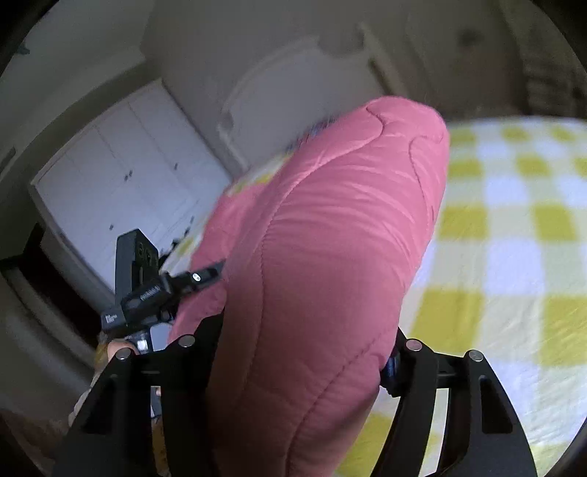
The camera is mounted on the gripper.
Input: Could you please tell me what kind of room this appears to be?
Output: A bedroom.
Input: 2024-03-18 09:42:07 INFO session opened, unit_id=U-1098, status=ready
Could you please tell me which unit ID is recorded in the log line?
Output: The unit ID recorded is U-1098.
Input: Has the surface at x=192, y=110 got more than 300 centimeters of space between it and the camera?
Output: no
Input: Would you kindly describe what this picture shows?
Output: A wrist or hand-held camera view shows black gripper fingers around a bunched-up piece of dusky pink fabric with visible seams, with another black gripper behind it.
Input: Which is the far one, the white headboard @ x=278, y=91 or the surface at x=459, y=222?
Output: the white headboard @ x=278, y=91
